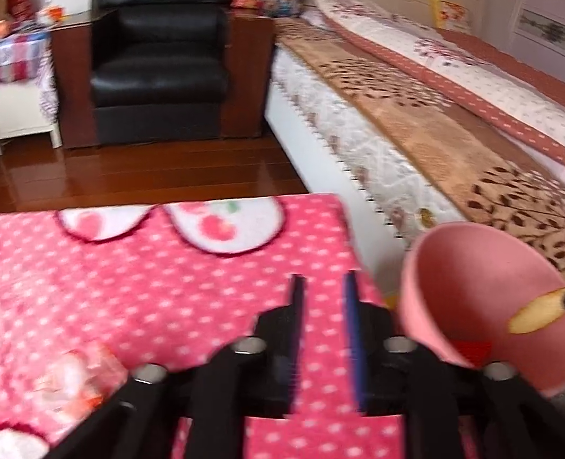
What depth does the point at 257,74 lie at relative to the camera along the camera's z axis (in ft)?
3.913

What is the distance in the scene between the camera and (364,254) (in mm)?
777

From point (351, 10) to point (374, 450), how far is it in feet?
4.716

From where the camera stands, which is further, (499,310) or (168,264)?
(499,310)

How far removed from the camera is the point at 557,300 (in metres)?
0.200

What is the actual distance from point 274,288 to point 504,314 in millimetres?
310

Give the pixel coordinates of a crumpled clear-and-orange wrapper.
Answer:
[74,379]

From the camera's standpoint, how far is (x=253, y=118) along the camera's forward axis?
1.331 m

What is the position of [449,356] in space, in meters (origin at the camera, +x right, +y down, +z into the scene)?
(0.116, 0.095, 0.201)

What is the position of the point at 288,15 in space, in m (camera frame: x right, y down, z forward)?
(0.001, -1.083, 1.409)

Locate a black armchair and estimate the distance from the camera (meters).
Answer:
[164,61], 1.093 meters

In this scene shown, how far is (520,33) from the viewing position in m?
1.906

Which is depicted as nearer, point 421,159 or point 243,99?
point 421,159

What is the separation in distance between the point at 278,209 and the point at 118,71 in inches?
42.74

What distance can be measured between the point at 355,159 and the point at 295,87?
1.452ft

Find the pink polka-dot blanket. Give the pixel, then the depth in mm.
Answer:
(164, 274), 270 mm

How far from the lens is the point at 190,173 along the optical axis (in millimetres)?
1187

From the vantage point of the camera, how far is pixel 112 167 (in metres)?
1.148

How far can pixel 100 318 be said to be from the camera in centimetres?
22.7

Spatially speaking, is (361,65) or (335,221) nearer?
(335,221)
